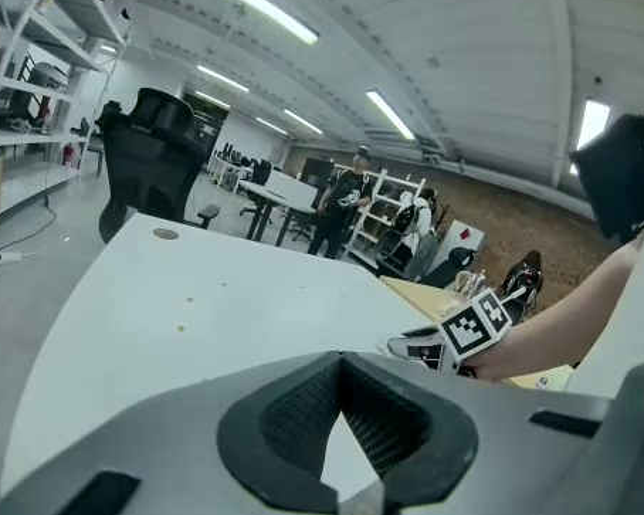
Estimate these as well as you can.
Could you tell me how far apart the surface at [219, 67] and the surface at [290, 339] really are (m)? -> ~5.99 m
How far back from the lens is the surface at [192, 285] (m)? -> ~0.32 m
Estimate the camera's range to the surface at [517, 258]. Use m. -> ~2.62 m
